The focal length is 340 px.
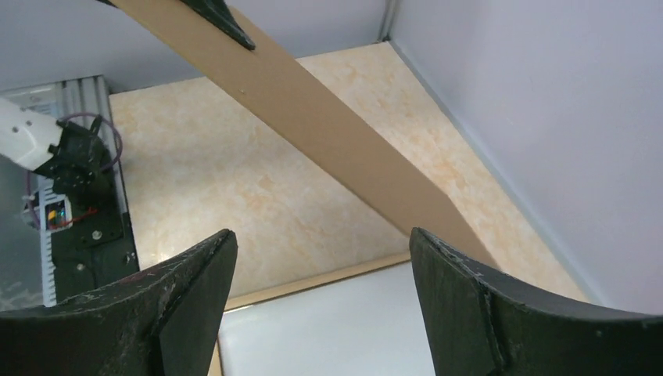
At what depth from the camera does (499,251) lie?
25.10 inches

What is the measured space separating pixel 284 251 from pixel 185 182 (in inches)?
9.08

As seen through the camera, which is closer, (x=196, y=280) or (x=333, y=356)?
(x=196, y=280)

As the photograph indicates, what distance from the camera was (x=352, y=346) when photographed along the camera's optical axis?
0.520m

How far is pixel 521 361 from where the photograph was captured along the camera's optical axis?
64mm

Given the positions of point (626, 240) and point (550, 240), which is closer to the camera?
point (626, 240)

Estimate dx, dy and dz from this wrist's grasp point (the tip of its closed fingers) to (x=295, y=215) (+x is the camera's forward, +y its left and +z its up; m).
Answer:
(0.475, 0.062, -0.025)

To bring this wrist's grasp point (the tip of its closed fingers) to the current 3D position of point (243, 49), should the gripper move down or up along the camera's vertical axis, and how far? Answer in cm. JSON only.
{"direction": "up", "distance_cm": 13.5}

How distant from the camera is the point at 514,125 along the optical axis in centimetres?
67.7

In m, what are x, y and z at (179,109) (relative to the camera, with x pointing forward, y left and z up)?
(0.717, 0.325, 0.172)

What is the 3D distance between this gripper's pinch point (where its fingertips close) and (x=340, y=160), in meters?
0.111

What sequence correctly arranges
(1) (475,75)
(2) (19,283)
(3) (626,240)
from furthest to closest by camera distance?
(1) (475,75), (3) (626,240), (2) (19,283)

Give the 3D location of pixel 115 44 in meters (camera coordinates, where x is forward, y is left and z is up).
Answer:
(0.696, 0.451, 0.304)

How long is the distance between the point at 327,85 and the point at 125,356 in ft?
2.612

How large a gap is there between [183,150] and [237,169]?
0.116 metres

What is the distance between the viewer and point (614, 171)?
1.746 feet

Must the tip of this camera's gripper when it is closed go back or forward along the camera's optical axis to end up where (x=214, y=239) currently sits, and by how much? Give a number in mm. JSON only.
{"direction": "back", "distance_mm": 20}

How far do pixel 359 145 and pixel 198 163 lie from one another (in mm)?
443

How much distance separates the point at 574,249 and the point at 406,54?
604 mm

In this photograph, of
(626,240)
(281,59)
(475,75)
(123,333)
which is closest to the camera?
(123,333)

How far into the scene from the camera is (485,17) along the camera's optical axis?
2.190 ft

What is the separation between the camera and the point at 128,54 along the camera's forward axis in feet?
2.378

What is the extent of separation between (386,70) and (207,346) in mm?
852

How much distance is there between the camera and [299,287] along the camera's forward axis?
1.788 ft

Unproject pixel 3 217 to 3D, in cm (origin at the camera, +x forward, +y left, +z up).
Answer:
(55.0, 54.0, -4.4)

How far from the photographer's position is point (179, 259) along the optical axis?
106mm
